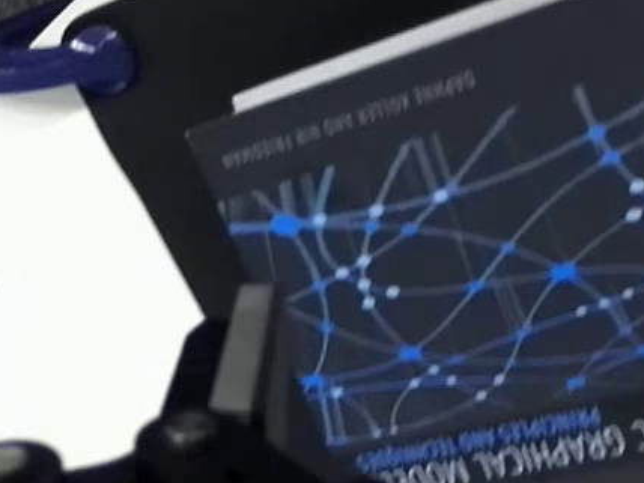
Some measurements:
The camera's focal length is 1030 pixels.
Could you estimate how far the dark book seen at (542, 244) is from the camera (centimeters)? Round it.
36 centimeters
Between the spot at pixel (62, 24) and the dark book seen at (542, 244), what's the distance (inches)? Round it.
9 inches
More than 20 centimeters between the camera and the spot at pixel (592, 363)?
Yes
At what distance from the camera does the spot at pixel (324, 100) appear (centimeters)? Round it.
35 centimeters
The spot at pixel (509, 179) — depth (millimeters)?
349 millimeters
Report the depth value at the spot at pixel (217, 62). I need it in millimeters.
449 millimeters
